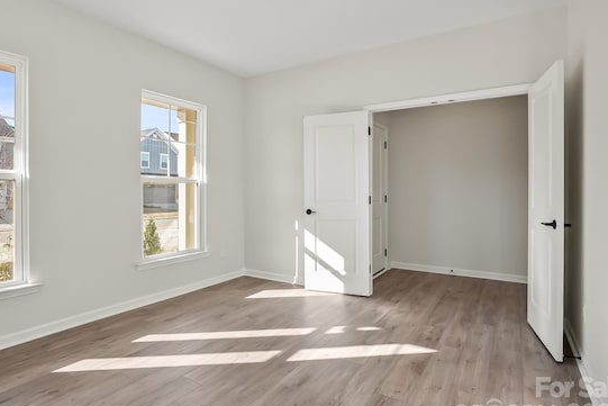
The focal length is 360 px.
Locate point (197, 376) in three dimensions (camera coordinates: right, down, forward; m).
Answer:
(-0.73, 1.18, 2.40)

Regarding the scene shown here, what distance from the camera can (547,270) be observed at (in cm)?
284

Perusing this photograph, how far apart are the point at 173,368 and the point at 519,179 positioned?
15.6 feet

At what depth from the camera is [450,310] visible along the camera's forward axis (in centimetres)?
373

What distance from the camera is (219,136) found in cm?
486

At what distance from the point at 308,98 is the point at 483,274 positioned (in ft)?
11.4

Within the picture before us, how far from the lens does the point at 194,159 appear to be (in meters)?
4.61

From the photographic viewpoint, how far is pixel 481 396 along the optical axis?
7.14 ft

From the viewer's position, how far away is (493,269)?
5035mm

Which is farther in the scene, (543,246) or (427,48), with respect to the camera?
(427,48)

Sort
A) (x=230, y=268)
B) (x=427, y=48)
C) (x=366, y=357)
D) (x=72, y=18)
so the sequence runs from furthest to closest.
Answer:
1. (x=230, y=268)
2. (x=427, y=48)
3. (x=72, y=18)
4. (x=366, y=357)

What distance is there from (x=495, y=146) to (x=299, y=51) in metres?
3.00

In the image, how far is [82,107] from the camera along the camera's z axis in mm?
3276

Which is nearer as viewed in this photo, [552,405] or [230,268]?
[552,405]

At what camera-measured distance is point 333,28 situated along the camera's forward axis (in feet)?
12.2

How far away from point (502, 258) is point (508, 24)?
298 cm

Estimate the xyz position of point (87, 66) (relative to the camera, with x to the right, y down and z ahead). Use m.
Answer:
(-2.07, -1.29, 3.31)

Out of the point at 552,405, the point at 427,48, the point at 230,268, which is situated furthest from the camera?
the point at 230,268

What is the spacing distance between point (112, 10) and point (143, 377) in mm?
3164

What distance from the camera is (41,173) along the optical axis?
9.79ft

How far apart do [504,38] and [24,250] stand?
4796 millimetres

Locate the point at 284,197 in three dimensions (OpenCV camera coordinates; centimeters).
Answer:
(-27, -8, 496)

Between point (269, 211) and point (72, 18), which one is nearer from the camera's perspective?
point (72, 18)
